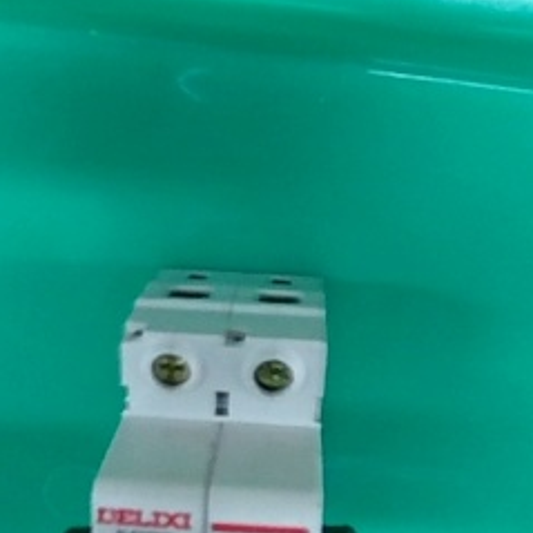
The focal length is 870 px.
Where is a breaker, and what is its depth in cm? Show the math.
Location: (215, 502)
Opposite edges: (95, 505), (322, 517)
Size in the image = sqrt((322 - 95)^2 + (517 - 505)^2) = 227 px
Real size: about 3.5 cm
Depth = focal length * real size / size in the image = 870 * 3.5 / 227 = 13.4 cm
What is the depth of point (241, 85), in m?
0.176
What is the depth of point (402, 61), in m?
0.172
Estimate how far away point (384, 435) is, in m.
0.198
